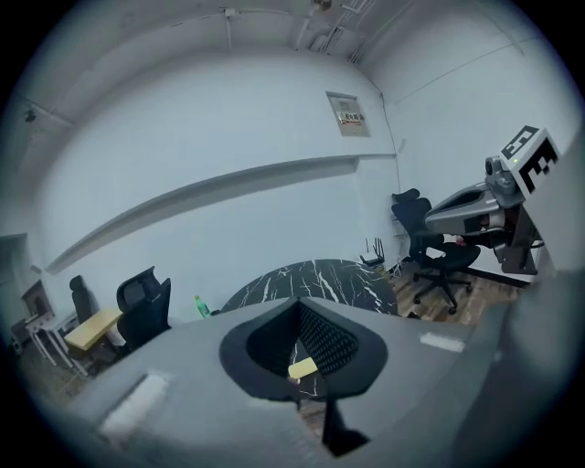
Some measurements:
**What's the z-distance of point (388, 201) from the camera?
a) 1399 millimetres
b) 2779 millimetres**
a

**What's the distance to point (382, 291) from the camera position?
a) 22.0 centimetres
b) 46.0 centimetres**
b

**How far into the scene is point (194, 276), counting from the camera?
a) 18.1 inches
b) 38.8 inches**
b

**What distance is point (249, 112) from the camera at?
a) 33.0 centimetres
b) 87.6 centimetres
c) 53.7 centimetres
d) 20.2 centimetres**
b

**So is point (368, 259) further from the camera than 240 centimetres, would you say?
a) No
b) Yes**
a

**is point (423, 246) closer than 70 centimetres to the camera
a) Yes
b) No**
b

